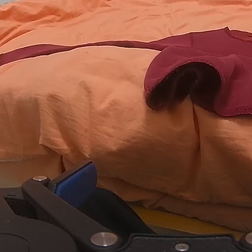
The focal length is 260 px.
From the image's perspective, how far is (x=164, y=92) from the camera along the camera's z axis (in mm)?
257

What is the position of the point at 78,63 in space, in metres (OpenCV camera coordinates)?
(-0.068, -0.085, 0.358)

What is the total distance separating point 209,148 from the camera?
249mm

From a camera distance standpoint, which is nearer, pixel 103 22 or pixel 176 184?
pixel 176 184

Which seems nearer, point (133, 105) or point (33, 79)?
point (133, 105)

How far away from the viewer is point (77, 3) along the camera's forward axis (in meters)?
1.020

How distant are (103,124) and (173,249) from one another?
0.237 m

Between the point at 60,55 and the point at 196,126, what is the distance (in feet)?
0.812

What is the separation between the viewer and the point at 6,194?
0.311 feet

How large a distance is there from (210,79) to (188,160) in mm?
87

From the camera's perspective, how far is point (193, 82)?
24.9 centimetres

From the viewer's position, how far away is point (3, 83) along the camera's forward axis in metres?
0.356

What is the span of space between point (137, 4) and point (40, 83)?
93.2cm

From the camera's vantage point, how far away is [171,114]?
263mm

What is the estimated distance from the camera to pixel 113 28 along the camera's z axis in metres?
0.797

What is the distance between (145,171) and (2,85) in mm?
237

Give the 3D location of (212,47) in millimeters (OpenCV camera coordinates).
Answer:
(194, -179, 560)

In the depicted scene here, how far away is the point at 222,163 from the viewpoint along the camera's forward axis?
246mm

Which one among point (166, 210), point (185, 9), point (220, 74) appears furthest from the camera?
point (185, 9)

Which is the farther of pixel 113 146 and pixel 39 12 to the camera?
pixel 39 12

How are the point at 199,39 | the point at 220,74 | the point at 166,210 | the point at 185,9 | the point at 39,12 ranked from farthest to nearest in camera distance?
the point at 185,9 > the point at 39,12 > the point at 199,39 > the point at 166,210 > the point at 220,74

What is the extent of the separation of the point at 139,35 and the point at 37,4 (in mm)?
441

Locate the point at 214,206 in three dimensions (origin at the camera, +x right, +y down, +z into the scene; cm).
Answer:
(9.8, 9.4, 28.2)
